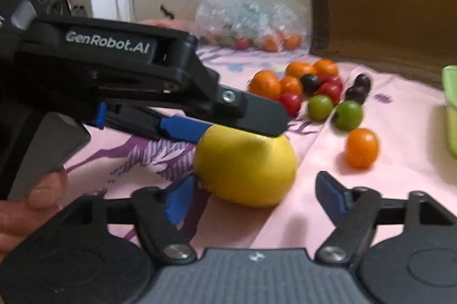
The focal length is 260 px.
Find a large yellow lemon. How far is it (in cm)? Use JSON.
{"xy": [245, 168], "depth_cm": 12.9}
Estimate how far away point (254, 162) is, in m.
0.13
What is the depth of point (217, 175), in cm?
13.2
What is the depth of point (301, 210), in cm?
16.1
